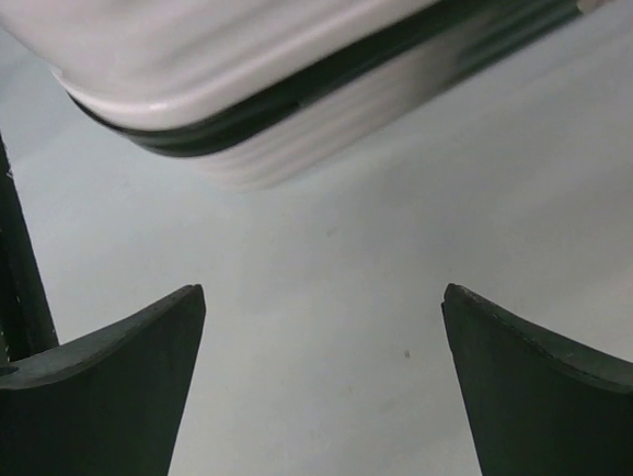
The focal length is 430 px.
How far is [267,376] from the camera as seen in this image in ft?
1.02

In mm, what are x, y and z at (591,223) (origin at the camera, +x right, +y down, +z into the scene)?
(196, -10, 300)

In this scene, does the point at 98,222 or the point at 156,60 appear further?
the point at 98,222

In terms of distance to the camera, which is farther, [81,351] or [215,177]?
[215,177]

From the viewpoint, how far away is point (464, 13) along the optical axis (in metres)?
0.23

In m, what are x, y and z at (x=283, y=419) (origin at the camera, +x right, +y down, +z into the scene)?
(-0.023, 0.129, 0.303)

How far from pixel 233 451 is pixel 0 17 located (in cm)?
27.9

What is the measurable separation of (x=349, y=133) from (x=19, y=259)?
0.30 meters

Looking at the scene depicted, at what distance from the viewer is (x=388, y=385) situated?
296 millimetres

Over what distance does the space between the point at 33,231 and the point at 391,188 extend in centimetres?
30.8

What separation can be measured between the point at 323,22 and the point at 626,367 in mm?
168

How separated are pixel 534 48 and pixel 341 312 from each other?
257 mm

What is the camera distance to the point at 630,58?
1.063ft

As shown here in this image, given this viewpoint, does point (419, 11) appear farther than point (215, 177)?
No

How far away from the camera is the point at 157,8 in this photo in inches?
5.87

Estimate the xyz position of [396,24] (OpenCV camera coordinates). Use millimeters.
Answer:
(40, -104, 210)

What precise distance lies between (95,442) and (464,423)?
0.855 feet

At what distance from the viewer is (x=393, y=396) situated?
0.964ft

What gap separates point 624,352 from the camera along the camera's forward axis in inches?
10.88

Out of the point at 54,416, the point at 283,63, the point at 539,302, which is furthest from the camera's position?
the point at 539,302

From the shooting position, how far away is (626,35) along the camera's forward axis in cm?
32.9

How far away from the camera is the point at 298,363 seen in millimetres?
310

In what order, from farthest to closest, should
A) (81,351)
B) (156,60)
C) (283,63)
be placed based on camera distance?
1. (283,63)
2. (156,60)
3. (81,351)
